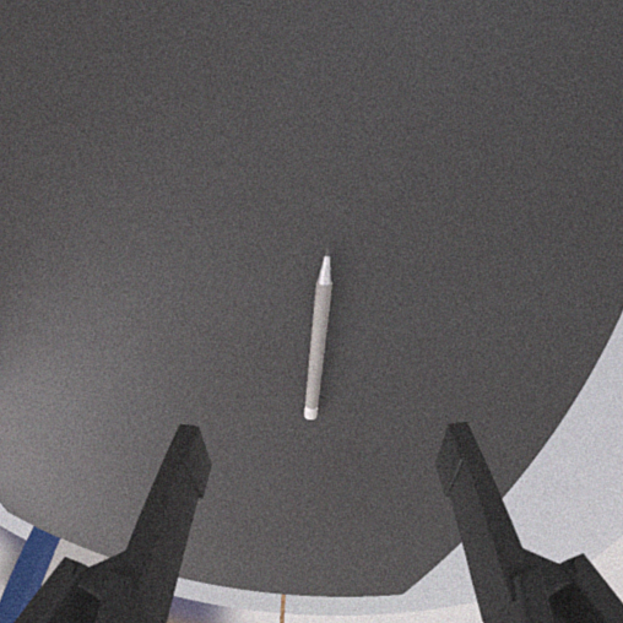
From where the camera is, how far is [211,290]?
17.2 cm

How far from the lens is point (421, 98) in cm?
12.6

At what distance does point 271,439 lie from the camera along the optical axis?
0.739 feet

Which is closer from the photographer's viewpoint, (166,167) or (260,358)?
(166,167)

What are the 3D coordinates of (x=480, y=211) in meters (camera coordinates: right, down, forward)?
(0.080, -0.047, 0.149)

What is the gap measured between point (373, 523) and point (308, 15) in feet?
1.215

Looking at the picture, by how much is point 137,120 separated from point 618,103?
24.6cm

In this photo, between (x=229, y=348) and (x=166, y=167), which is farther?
(x=229, y=348)

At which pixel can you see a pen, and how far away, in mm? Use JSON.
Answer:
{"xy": [318, 337], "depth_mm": 176}

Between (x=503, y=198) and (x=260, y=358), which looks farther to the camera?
(x=260, y=358)

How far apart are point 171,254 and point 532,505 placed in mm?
2594

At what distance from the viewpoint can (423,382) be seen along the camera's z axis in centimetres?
19.8

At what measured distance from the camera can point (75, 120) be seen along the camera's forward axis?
129mm

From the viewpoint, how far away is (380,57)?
11.8 cm

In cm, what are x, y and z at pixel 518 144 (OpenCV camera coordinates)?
(9.6, -7.8, 13.1)

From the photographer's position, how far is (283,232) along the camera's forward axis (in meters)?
0.157

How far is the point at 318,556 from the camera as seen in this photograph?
0.328m

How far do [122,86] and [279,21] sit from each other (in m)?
0.077
